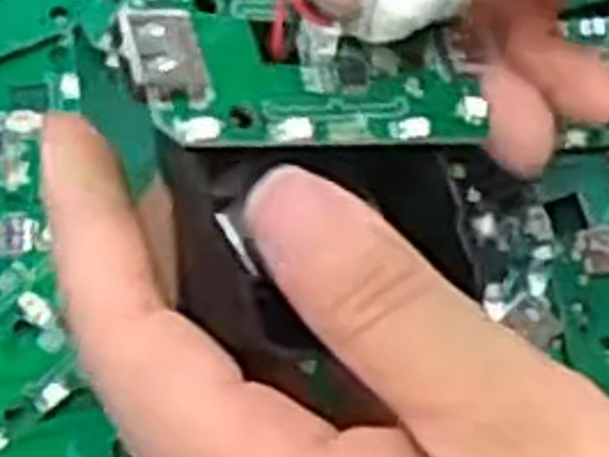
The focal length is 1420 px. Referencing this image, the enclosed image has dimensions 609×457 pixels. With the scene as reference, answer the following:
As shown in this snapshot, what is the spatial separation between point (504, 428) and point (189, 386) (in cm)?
4.5

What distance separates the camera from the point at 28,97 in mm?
330

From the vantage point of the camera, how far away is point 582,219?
307 mm

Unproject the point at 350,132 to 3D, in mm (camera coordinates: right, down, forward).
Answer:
(7, -15, 224)

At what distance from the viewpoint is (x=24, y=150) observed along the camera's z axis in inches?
12.76

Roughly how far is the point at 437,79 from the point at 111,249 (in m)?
0.061

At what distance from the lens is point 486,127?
0.236 m

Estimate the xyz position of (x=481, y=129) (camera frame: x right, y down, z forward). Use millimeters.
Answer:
(30, -17, 236)

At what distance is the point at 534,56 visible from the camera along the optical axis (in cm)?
24.4

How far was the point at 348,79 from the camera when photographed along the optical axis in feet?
0.745

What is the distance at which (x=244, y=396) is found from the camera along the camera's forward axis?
0.655 ft

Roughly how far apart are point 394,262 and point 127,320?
0.039m

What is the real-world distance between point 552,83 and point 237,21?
0.057 m

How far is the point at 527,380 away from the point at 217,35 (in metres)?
0.074

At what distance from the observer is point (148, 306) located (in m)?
0.211

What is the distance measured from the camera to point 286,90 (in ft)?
0.730

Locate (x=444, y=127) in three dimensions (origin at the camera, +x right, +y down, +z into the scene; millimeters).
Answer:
(23, -17, 232)
